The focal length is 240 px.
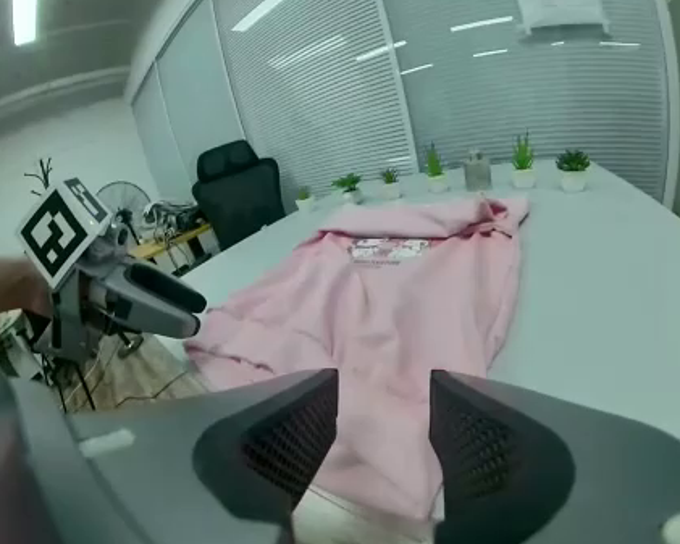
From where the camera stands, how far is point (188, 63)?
1428 millimetres

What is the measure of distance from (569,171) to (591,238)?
0.732 feet

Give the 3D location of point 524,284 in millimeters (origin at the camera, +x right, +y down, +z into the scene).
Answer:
(188, 16, 208)

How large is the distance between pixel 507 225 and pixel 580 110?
829 mm

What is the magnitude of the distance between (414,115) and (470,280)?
0.96 meters

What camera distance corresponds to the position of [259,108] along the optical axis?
1.30 metres

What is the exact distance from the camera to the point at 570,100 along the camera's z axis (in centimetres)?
50.9

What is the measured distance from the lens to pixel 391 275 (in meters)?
0.30

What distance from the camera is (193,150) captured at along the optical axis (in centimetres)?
192.9

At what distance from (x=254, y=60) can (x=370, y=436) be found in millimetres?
1743

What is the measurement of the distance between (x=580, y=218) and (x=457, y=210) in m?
0.21

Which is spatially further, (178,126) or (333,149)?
(178,126)

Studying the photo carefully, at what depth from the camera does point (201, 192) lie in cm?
131.9

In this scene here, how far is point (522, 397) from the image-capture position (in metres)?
0.06

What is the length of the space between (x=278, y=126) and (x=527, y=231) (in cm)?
143.4

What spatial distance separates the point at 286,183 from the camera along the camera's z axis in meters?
1.50

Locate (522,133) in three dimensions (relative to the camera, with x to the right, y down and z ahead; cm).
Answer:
(68.0, -53.1, 68.1)

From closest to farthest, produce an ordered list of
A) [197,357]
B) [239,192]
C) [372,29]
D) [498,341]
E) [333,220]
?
1. [498,341]
2. [197,357]
3. [333,220]
4. [372,29]
5. [239,192]

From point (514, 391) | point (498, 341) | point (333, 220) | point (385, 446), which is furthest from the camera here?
point (333, 220)

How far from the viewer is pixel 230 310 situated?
1.062 ft

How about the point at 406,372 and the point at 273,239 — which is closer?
the point at 406,372

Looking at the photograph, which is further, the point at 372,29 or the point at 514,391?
the point at 372,29

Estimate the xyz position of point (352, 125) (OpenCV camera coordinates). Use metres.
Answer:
(0.044, -0.702, 1.054)
